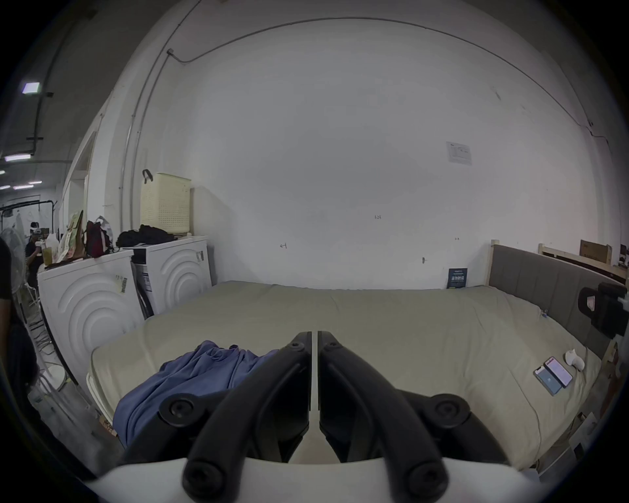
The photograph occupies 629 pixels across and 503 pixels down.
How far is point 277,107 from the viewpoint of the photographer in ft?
3.778

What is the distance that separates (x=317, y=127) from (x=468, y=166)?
1.174 meters

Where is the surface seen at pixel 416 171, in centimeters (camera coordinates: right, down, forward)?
(69.8, -55.2, 107.5)

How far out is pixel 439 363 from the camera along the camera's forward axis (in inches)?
17.35

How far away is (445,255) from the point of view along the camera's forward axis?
3.691ft

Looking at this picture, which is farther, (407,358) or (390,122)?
(390,122)

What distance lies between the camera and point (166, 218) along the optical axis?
108.4 centimetres

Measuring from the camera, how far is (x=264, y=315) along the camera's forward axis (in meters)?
0.824

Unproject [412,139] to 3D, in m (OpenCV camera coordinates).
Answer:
(0.691, -0.796, 1.036)

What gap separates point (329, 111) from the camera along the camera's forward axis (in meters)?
1.103

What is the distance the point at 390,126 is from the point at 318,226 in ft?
2.950

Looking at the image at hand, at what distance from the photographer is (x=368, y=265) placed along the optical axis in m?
1.231

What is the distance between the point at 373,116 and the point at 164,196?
1.625 m

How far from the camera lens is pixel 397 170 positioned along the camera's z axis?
3.607ft

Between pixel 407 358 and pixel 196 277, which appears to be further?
pixel 196 277

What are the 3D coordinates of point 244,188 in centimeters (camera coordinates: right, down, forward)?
(-53.6, -48.6, 130.3)

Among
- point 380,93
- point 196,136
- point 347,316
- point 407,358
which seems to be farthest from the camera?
point 196,136

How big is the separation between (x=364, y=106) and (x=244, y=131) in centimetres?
94.5

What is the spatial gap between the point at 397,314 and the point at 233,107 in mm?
1944

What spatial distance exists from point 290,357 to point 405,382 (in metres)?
0.523

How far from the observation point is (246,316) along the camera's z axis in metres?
0.798

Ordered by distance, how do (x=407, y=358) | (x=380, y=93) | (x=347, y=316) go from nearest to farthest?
(x=407, y=358) < (x=347, y=316) < (x=380, y=93)

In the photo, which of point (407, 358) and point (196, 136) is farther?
point (196, 136)
